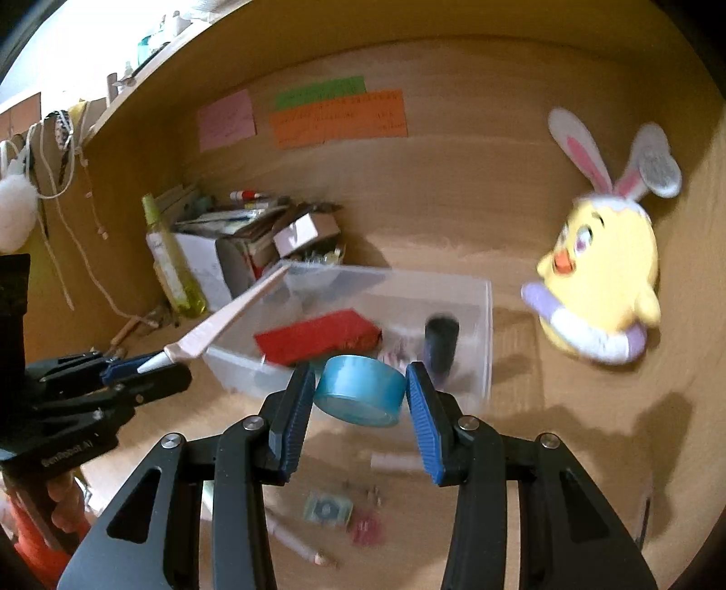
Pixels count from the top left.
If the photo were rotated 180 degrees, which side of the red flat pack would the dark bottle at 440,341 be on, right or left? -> Left.
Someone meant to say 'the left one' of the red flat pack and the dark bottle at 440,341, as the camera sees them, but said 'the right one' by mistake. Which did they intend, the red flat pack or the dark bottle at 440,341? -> The red flat pack.
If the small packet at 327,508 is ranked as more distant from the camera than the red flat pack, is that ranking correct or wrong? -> Wrong.
